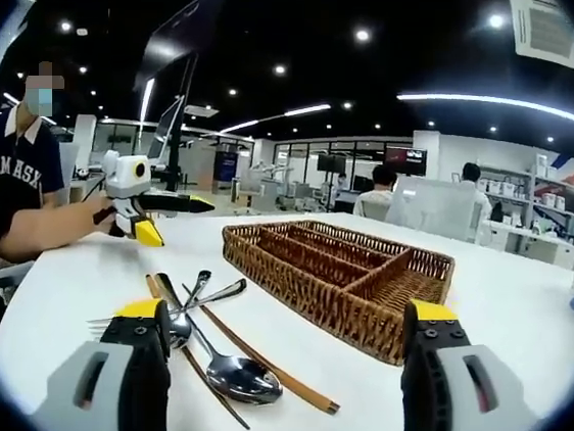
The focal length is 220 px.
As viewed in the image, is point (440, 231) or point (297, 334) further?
point (440, 231)

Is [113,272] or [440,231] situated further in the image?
[440,231]

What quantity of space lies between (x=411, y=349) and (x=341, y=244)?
1.042ft

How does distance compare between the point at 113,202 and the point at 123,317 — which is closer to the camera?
the point at 123,317

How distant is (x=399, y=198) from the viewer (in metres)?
1.011

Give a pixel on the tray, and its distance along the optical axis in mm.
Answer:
(343, 276), 282 mm

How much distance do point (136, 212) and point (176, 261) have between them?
0.350 feet

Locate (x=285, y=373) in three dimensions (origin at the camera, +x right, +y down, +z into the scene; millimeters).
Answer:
(-1, 127, 139)

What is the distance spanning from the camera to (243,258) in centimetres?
31.4

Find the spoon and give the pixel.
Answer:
(243, 376)

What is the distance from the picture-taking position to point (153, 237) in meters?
0.225

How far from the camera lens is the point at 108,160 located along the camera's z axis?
252mm

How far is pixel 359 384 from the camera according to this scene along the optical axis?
13.0 cm

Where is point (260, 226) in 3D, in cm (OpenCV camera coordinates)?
(-5.2, 2.1, 43.0)

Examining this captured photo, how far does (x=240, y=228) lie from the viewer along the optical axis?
15.73 inches

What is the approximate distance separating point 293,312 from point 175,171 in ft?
2.447

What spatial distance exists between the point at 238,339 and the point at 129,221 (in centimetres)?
20.4

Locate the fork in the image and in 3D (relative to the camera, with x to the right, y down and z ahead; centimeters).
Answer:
(230, 291), at (-7.1, 9.6, 25.4)

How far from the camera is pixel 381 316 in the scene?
0.513 ft

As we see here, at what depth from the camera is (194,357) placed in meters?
0.139
